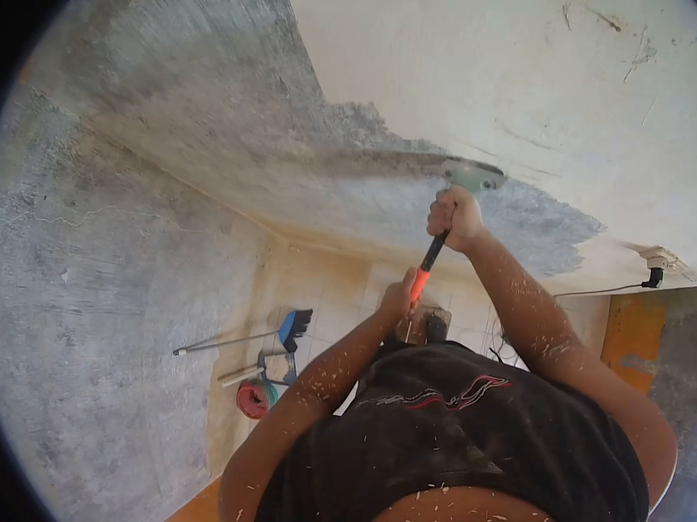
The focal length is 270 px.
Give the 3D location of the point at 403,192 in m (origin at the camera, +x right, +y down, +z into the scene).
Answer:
(0.114, -0.146, 0.548)

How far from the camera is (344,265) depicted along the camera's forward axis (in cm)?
188.9

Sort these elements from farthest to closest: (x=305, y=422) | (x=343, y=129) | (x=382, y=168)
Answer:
(x=382, y=168), (x=343, y=129), (x=305, y=422)

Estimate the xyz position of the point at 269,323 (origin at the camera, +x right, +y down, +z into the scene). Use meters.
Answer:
(-0.594, 0.453, 1.895)

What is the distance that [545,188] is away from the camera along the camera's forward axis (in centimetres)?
32.3

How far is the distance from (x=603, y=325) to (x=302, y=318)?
2.40 m

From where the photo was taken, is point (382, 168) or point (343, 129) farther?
point (382, 168)

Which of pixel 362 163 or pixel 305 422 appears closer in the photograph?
pixel 305 422

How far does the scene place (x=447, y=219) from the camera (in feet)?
1.24

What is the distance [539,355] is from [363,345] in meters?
0.29

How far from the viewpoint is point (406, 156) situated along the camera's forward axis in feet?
1.30

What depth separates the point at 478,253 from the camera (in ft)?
1.19

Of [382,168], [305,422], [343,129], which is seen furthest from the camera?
[382,168]

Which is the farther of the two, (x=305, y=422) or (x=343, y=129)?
(x=343, y=129)

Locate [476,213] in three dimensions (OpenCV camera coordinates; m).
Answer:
(0.180, -0.069, 0.346)

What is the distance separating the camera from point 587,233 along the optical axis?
38.1 cm

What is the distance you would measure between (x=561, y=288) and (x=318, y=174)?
37.93 inches

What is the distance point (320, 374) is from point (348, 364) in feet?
0.17

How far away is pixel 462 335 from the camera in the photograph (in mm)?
1674

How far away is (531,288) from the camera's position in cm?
30.9

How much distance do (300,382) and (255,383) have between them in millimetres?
1756

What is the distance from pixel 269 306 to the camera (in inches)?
72.71

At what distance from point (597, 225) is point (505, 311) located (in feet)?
0.88
